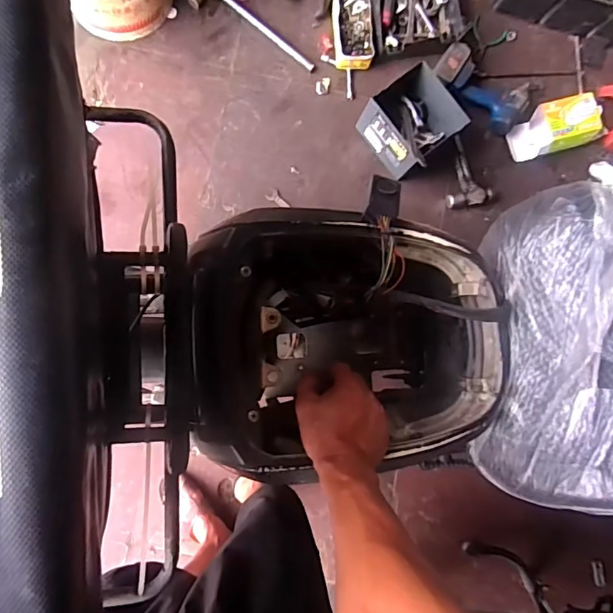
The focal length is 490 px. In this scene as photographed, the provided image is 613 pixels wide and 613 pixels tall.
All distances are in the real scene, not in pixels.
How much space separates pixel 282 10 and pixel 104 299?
43.42 inches

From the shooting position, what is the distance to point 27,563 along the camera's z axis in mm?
204

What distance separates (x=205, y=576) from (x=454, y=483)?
810 mm

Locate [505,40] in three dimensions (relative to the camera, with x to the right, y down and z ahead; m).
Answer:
(0.513, -0.697, 1.336)

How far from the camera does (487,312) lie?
1.892 feet

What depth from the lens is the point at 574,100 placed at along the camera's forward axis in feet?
4.285

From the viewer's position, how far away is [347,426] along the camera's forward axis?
471 millimetres

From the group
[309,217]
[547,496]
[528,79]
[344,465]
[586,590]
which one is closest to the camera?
[344,465]

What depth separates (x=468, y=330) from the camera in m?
0.648

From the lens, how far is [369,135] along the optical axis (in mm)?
1233

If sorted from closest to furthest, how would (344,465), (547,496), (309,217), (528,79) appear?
(344,465), (309,217), (547,496), (528,79)

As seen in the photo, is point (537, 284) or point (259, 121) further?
point (259, 121)

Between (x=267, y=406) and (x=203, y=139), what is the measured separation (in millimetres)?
765

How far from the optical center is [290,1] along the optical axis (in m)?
1.275

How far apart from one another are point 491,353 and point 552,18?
1113mm

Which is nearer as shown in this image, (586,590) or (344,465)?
(344,465)

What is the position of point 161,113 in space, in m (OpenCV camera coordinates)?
(-0.374, -0.494, 1.216)

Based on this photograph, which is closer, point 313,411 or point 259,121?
point 313,411

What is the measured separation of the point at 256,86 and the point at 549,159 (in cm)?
78.7

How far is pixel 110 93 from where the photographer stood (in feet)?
3.923

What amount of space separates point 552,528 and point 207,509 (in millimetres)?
812

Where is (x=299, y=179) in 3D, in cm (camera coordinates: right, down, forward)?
(-2.4, -32.5, 124.6)

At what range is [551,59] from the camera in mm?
1352
